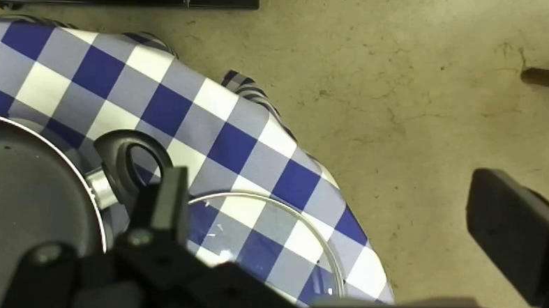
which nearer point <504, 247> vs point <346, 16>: Point <504, 247>.
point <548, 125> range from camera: 1.44 meters.
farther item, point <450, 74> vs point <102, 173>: Point <450, 74>.
